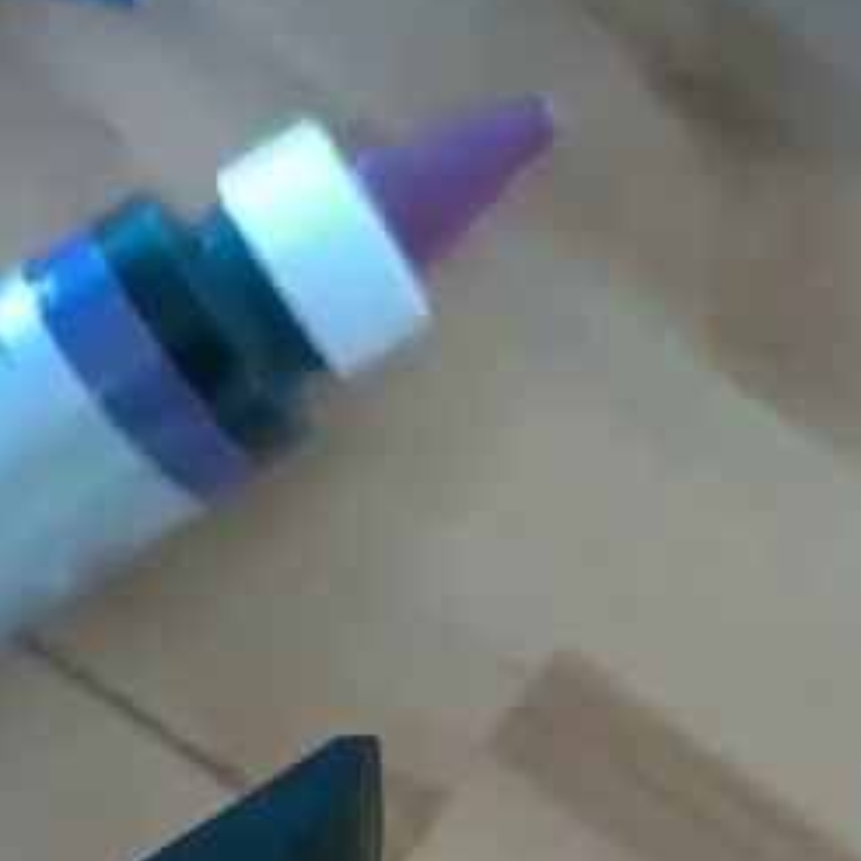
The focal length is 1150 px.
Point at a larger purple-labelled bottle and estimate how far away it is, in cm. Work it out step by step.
Pixel: (57, 421)
Endpoints: (18, 271), (186, 521)
Apparent size = √((186 - 18)² + (521 - 271)²) = 301 px
Physical size ≈ 3.4 cm
Depth = focal length × physical size / apparent size = 1150 × 3.4 / 301 = 13.0 cm
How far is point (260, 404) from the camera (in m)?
0.135
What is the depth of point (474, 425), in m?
0.159
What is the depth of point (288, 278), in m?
0.130
